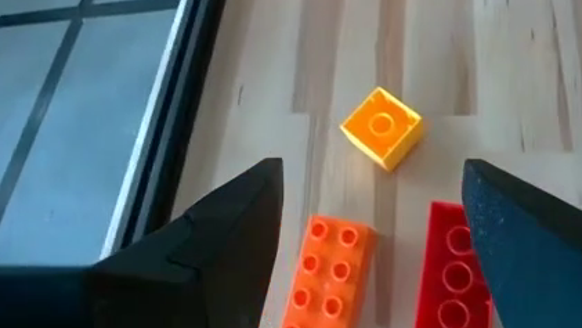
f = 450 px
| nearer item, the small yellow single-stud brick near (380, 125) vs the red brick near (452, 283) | red brick |
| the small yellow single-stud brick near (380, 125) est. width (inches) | 1.4 |
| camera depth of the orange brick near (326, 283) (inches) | 8.4 |
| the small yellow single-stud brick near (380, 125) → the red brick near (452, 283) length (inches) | 3.4 |
